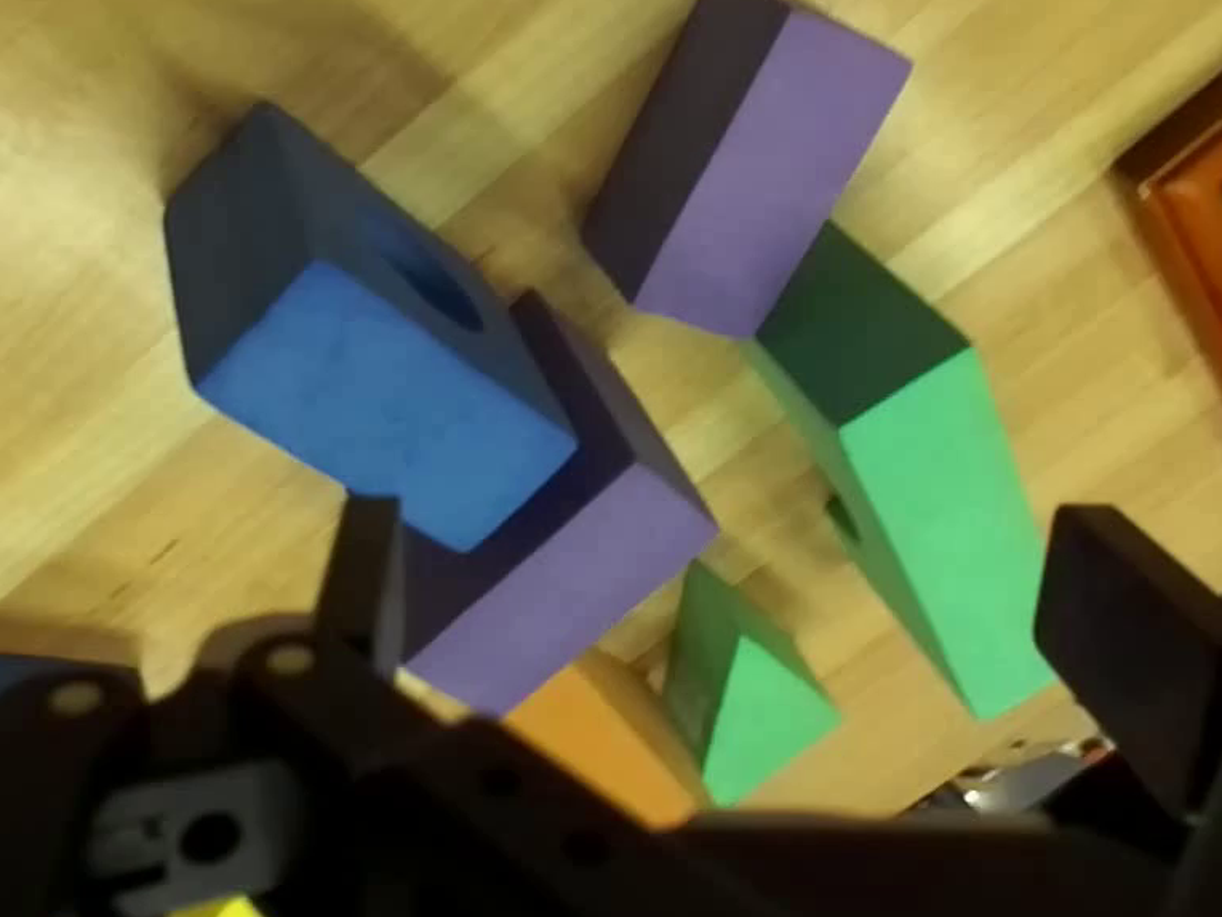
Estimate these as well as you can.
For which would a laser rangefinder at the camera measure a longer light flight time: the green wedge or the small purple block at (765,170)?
the green wedge

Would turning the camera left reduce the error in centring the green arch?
no

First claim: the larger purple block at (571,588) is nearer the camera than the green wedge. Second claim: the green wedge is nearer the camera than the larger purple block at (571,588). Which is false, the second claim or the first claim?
the second claim

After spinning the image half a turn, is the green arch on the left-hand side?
yes

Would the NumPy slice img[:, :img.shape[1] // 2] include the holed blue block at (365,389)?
yes

